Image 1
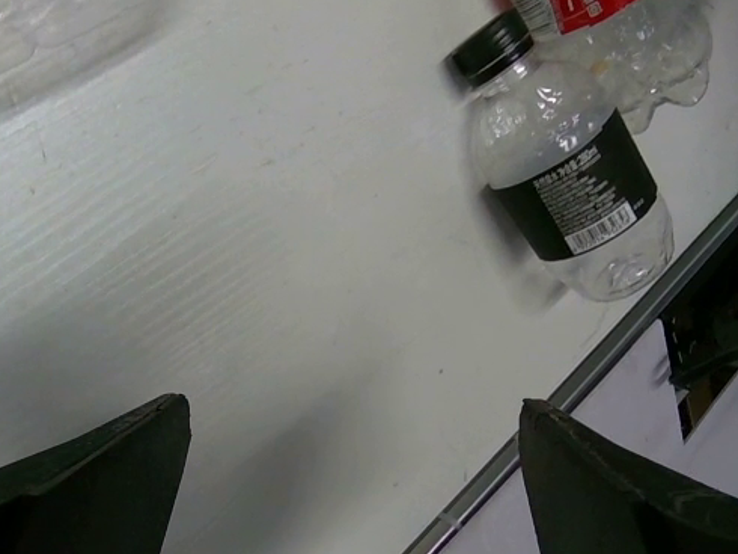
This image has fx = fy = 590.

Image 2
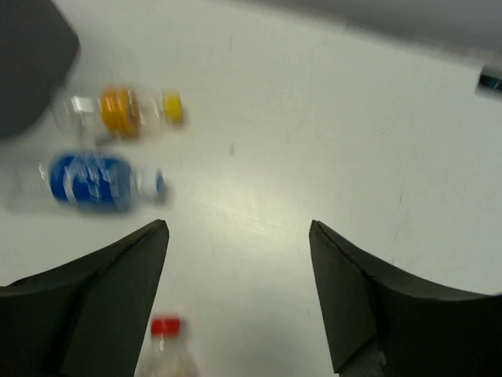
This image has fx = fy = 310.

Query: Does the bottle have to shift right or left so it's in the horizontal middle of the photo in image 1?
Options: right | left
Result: left
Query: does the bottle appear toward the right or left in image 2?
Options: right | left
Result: left
